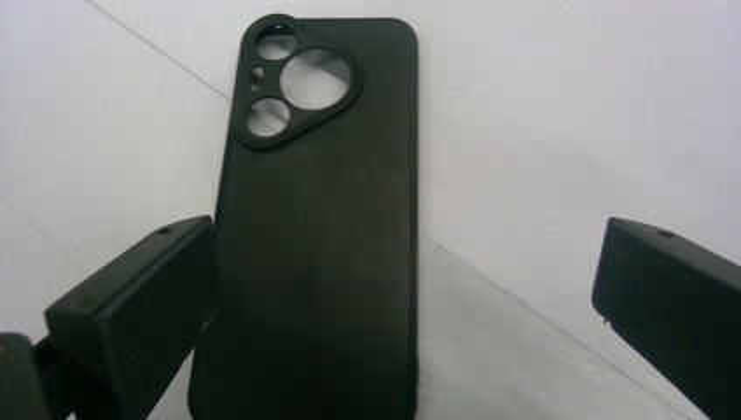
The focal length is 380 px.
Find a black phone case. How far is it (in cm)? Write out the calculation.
Position in the image: (306, 347)
Edges: (217, 217), (416, 217)
Apparent span = 416 - 217 = 199 px
Real span ≈ 7.6 cm
Distance = focal length × real span / apparent span = 380 × 7.6 / 199 = 14.5 cm
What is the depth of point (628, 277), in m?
0.08
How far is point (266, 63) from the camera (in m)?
0.16
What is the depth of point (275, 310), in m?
0.14
